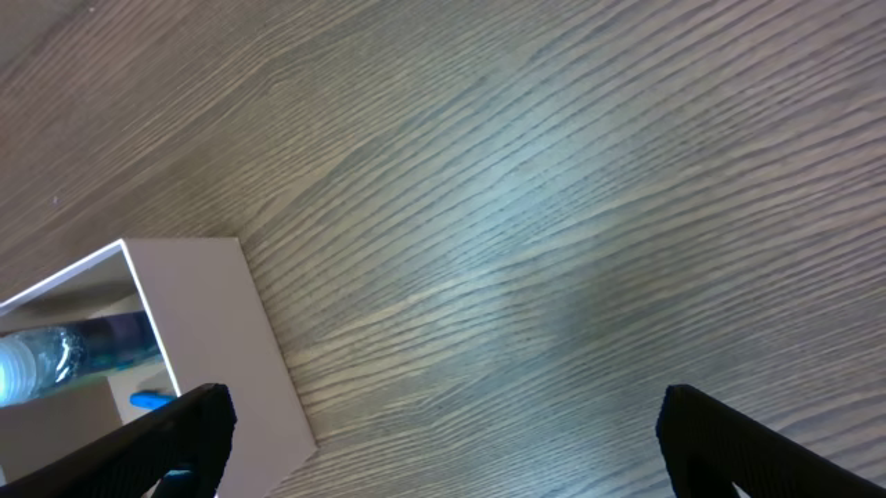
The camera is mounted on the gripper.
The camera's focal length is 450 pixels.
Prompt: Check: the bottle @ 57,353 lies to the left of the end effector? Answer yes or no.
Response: yes

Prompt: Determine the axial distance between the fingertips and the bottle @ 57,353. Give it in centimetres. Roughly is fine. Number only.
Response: 16

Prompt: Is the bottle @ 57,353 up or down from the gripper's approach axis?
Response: down

